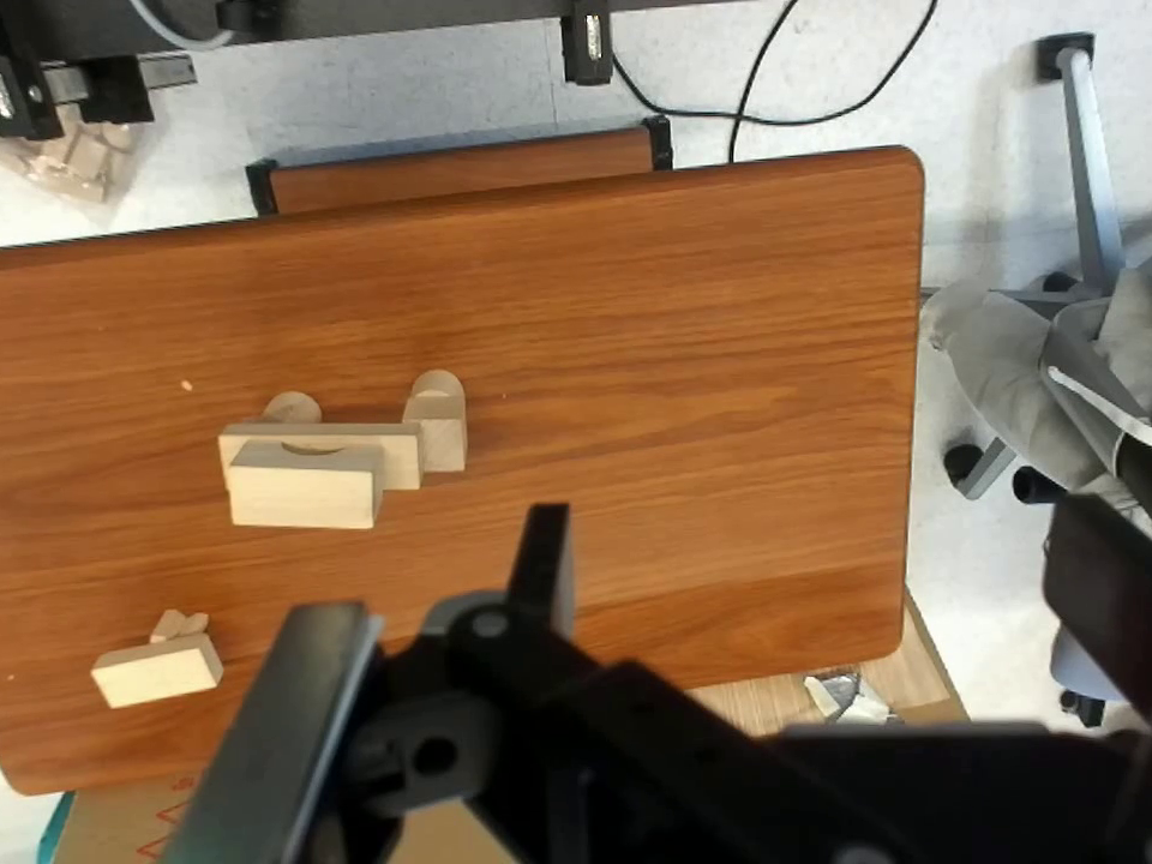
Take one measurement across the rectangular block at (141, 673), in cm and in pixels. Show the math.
True span: about 6.5 cm
Edge pixels: (96, 683), (218, 658)
Apparent span = sqrt((218 - 96)^2 + (683 - 658)^2) = 125 px
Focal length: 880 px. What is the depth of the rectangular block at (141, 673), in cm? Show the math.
Distance = focal length * true span / apparent span = 880 * 6.5 / 125 = 45.8 cm
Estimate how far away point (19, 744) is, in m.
0.55
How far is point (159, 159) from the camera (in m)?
1.12
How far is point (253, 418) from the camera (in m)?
0.47
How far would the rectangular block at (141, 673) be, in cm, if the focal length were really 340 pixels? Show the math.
Distance = focal length * true span / apparent span = 340 * 6.5 / 125 = 17.7 cm
